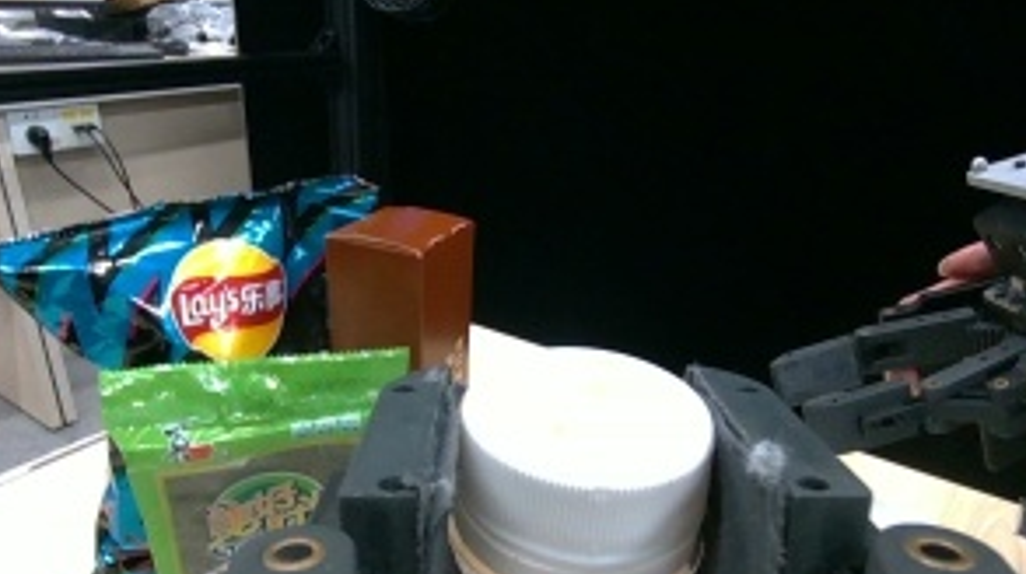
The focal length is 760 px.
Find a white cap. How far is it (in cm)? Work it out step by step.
Position in the image: (586, 432)
Edge pixels: (458, 463), (706, 484)
Apparent size = sqrt((706 - 458)^2 + (484 - 463)^2) = 249 px
True size ≈ 2.8 cm
Distance = focal length * true size / apparent size = 760 * 2.8 / 249 = 8.5 cm
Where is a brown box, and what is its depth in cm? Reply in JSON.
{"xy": [400, 253], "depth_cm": 31.8}
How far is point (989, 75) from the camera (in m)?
0.929
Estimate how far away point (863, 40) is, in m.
0.985
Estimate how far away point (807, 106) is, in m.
1.049
